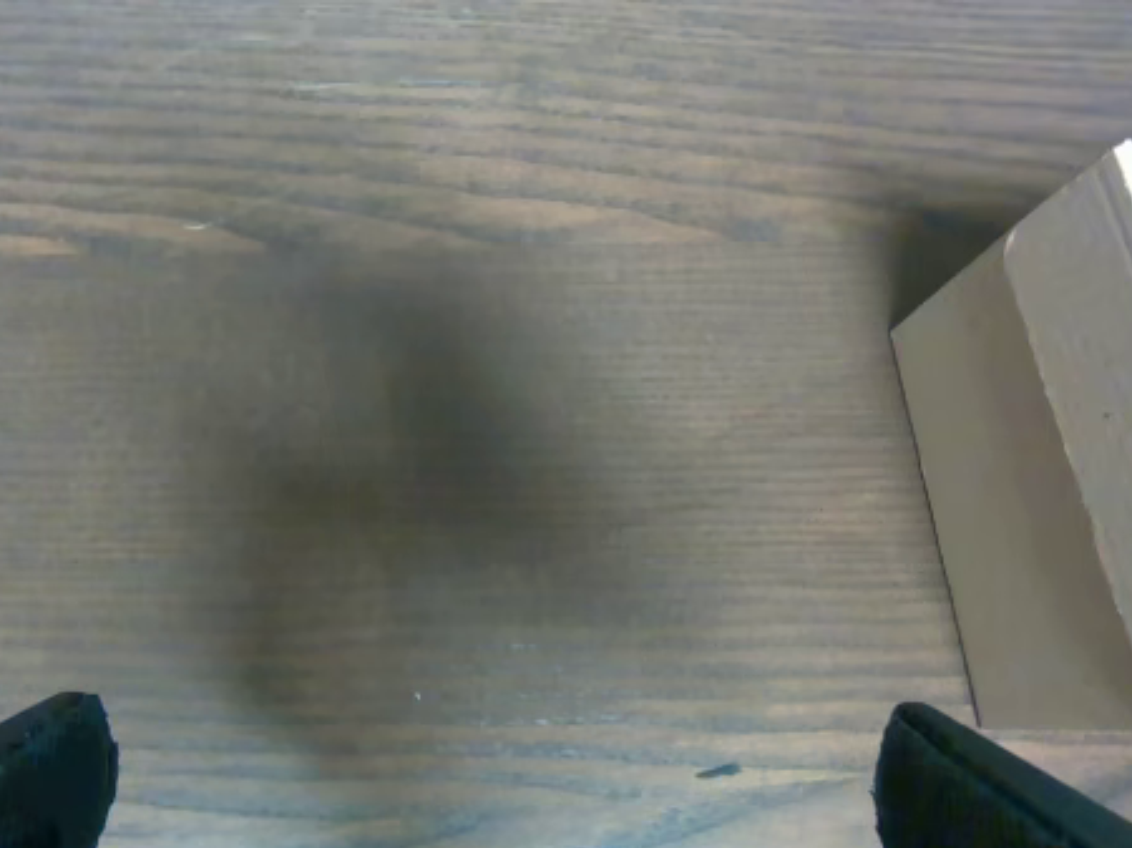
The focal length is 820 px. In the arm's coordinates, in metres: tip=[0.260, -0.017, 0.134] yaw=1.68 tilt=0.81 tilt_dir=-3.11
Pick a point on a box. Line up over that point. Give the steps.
Box: pixel (1093, 353)
Spot straight below the gripper: (439, 749)
Offset right in the image ≈ 0.154 m
Offset up in the image ≈ 0.091 m
Image right, in the arm's axes = (cos(yaw), sin(yaw)) = (cos(1.68), sin(1.68)) = (-0.109, 0.994)
Image up, in the arm's axes = (-sin(yaw), cos(yaw)) = (-0.994, -0.109)
Move = offset right × image right + offset up × image up = 0.154 × (-0.109, 0.994) + 0.091 × (-0.994, -0.109) = (-0.107, 0.143) m
Target = tip + move = (0.260, -0.017) + (-0.107, 0.143) = (0.153, 0.126) m
Length of the move = √((-0.107)² + 0.143²) = 0.179 m
Lined up to begin with (within 0.02 m)? 0.179 ≥ 0.02, so no
